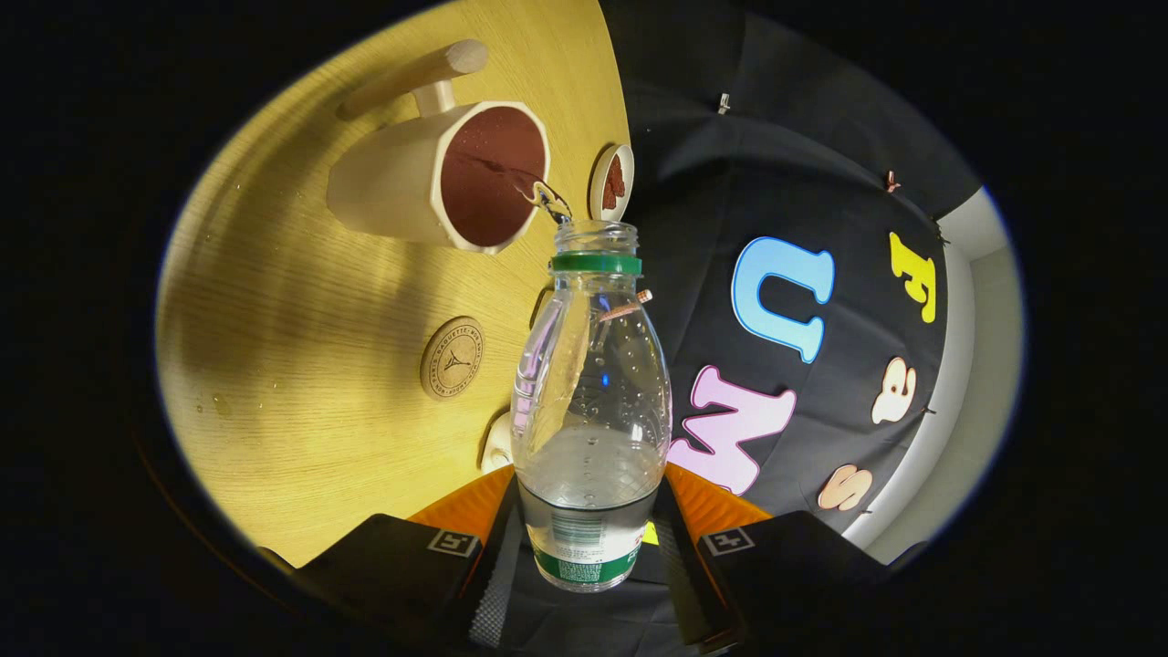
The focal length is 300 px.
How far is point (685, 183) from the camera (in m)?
0.704
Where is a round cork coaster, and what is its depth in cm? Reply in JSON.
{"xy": [452, 357], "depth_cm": 26.6}
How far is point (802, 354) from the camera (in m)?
0.603
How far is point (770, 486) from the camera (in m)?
0.596
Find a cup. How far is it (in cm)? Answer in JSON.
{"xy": [411, 192], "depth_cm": 8.5}
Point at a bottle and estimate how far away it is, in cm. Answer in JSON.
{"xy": [589, 398], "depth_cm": 9.2}
